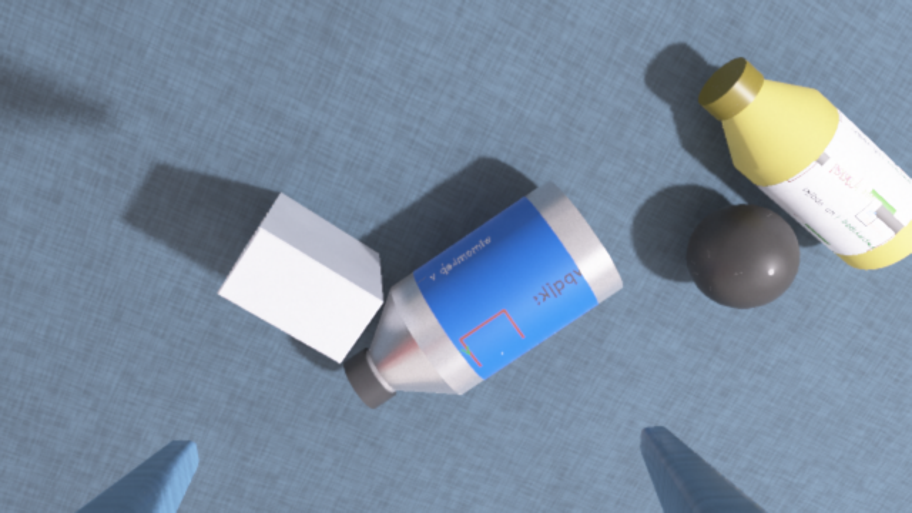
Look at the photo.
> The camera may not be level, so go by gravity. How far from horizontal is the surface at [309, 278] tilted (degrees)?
Around 0°
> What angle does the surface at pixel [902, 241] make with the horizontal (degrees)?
Around 13°
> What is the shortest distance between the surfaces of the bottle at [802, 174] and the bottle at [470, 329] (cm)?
Around 8.7 cm
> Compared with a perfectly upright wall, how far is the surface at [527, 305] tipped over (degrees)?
Around 89°
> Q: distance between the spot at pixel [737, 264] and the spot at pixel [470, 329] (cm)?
Around 14.3 cm
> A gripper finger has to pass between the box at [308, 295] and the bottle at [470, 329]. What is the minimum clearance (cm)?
Around 1.0 cm
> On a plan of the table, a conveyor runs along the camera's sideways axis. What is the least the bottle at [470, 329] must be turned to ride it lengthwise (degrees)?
Around 34°
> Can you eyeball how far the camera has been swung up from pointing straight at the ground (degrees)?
Around 18°
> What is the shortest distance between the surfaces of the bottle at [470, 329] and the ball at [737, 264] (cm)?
Around 4.5 cm
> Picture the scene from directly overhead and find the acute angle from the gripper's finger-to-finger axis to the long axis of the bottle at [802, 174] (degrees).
Around 39°
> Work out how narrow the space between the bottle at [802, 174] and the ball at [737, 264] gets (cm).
Around 0.6 cm
